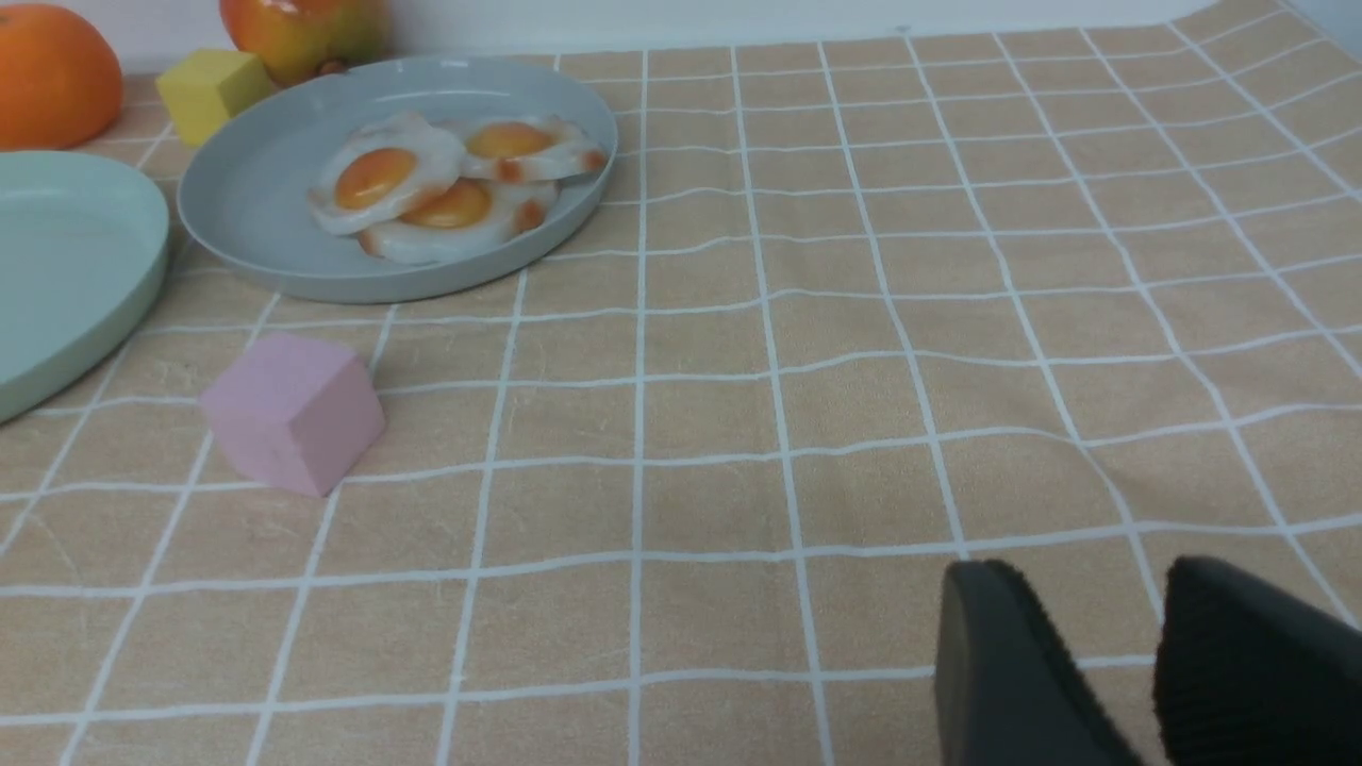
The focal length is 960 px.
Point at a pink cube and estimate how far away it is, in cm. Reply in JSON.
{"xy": [291, 402], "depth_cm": 28.8}
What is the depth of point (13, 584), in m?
0.283
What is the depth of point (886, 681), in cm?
25.2
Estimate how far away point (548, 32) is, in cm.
54.0
